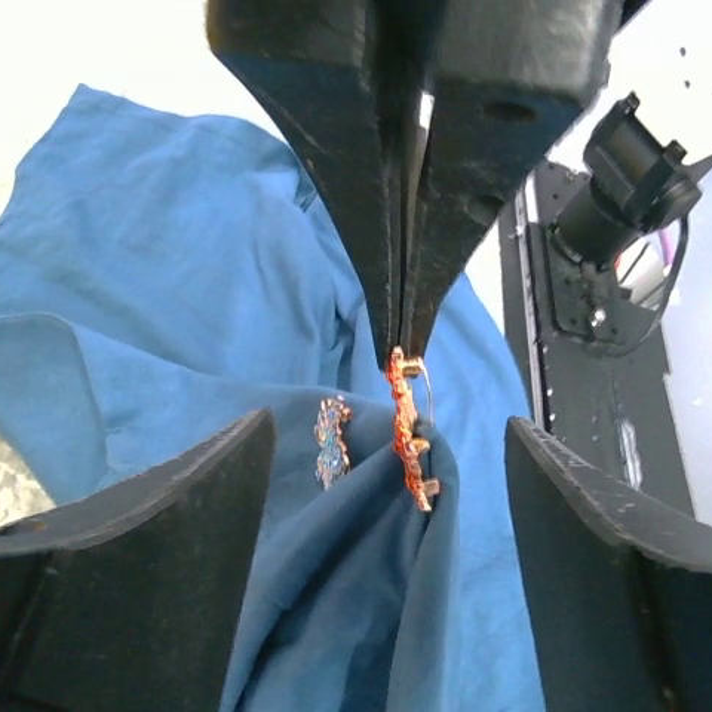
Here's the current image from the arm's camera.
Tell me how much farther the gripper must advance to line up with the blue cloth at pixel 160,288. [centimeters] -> About 18.3cm
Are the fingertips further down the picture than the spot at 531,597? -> No
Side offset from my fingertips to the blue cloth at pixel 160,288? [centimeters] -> 15.3cm left
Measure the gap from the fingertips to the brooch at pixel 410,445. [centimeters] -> About 1.4cm
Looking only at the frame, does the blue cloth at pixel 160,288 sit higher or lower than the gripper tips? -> Higher
